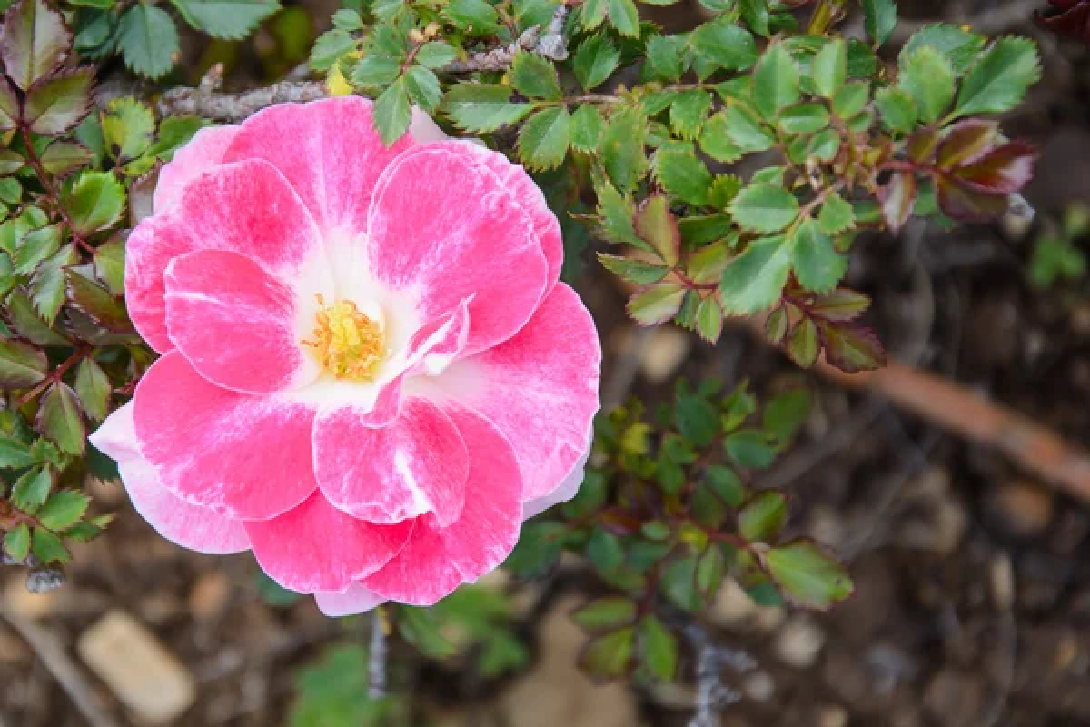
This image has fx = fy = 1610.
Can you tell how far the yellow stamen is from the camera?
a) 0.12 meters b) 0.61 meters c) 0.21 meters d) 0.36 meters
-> c
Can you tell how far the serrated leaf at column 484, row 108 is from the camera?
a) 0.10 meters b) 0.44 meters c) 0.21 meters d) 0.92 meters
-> c
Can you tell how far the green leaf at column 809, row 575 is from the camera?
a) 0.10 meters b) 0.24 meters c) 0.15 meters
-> b
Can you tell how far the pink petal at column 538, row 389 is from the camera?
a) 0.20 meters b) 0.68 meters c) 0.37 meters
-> a
